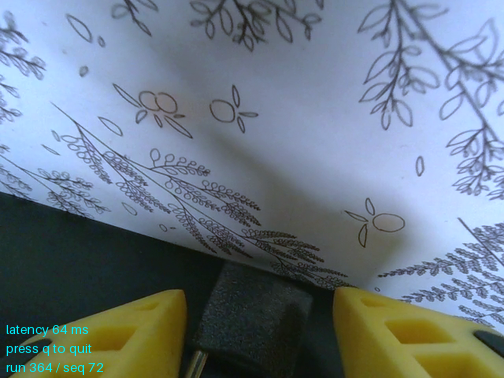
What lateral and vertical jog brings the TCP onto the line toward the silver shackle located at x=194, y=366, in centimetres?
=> Correction is 2.1 centimetres to the left and 2.0 centimetres down.
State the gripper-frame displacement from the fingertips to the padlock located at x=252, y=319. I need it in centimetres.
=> 0.3 centimetres to the left, 1.0 centimetres down and 0.2 centimetres forward, gripper frame.
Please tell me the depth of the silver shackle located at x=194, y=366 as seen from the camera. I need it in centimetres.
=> 9.5 centimetres, roughly.
